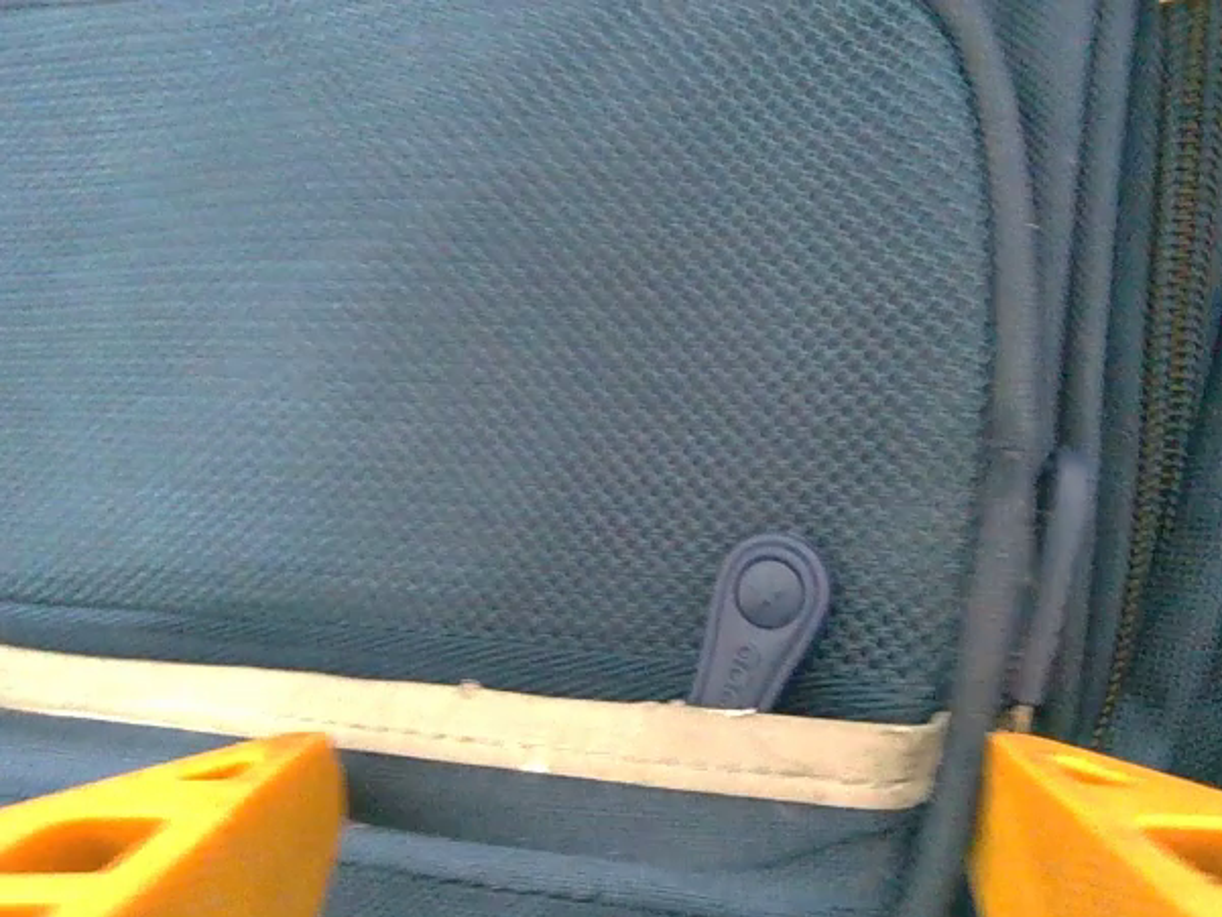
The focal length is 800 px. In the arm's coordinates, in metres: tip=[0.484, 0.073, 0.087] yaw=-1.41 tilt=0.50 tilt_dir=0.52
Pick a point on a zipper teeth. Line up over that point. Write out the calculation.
Zipper teeth: at (1194, 127)
Going straight down, the gripper lands at: (651, 771)
Gap right in the image ≈ 0.063 m
Gap up in the image ≈ 0.076 m
Image right, in the arm's axes = (cos(yaw), sin(yaw)) = (cos(-1.41), sin(-1.41)) = (0.160, -0.987)
Image up, in the arm's axes = (-sin(yaw), cos(yaw)) = (0.987, 0.160)
Move = gap right * image right + gap up * image up = 0.063 * (0.160, -0.987) + 0.076 * (0.987, 0.160) = (0.085, -0.050) m
Target = tip + move = (0.484, 0.073) + (0.085, -0.050) = (0.569, 0.023) m
Distance to move = sqrt(0.085^2 + (-0.050)^2) = 0.099 m
Lined up to begin with (within 0.02 m)? 0.099 >= 0.02, so no
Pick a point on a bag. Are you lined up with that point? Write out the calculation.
Bag: at (503, 381)
Going straight down, the gripper lands at: (651, 771)
Gap right in the image ≈ -0.021 m
Gap up in the image ≈ 0.047 m
Image right, in the arm's axes = (cos(yaw), sin(yaw)) = (cos(-1.41), sin(-1.41)) = (0.160, -0.987)
Image up, in the arm's axes = (-sin(yaw), cos(yaw)) = (0.987, 0.160)
Move = gap right * image right + gap up * image up = -0.021 * (0.160, -0.987) + 0.047 * (0.987, 0.160) = (0.043, 0.028) m
Target = tip + move = (0.484, 0.073) + (0.043, 0.028) = (0.527, 0.101) m
Distance to move = sqrt(0.043^2 + 0.028^2) = 0.051 m
Lined up (within 0.02 m)? 0.051 >= 0.02, so no
